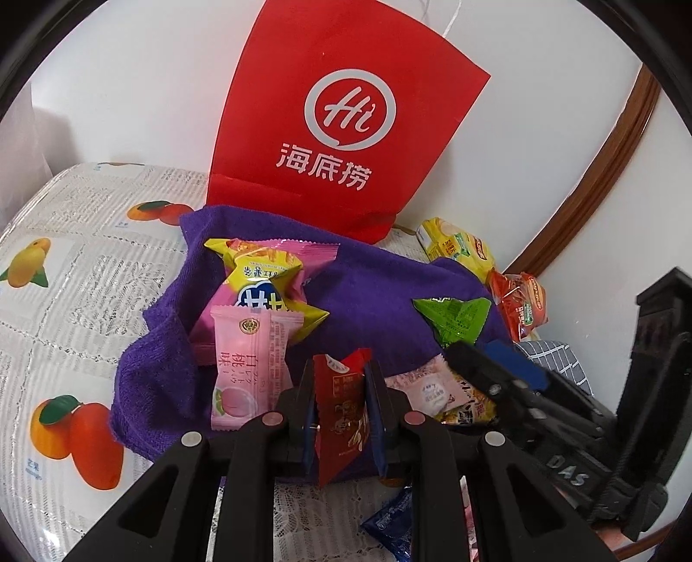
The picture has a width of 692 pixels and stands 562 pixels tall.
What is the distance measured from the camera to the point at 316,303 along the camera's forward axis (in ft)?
0.770

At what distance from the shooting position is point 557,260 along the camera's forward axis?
0.509 meters

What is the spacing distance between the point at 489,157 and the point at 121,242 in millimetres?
537

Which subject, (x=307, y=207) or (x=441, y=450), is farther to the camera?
(x=307, y=207)

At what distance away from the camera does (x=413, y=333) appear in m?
0.262

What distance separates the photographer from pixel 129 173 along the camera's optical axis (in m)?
0.247

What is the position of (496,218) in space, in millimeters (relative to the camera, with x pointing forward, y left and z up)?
(477, -330, 174)

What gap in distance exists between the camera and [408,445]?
72 millimetres

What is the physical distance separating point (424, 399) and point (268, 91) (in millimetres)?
289

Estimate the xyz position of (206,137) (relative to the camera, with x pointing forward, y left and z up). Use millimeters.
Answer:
(278, 184, 223)

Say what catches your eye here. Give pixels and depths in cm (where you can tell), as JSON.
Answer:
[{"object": "red packet", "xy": [339, 402], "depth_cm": 10.4}, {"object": "crumpled purple towel", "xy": [367, 293], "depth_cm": 27.3}, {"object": "pink packet", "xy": [302, 253]}, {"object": "pale peach packet", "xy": [247, 367], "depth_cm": 13.2}, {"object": "tall red paper bag", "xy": [346, 129], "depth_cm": 21.1}, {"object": "worktop", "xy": [64, 303]}]

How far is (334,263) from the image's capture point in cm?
27.0

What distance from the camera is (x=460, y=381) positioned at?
0.213 m

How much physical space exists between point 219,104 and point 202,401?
34.1 centimetres

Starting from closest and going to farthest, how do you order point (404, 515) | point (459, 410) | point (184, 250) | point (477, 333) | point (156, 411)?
point (156, 411), point (404, 515), point (459, 410), point (184, 250), point (477, 333)

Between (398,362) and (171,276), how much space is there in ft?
0.695

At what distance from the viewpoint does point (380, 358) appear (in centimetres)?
22.3

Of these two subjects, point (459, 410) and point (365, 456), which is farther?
point (459, 410)
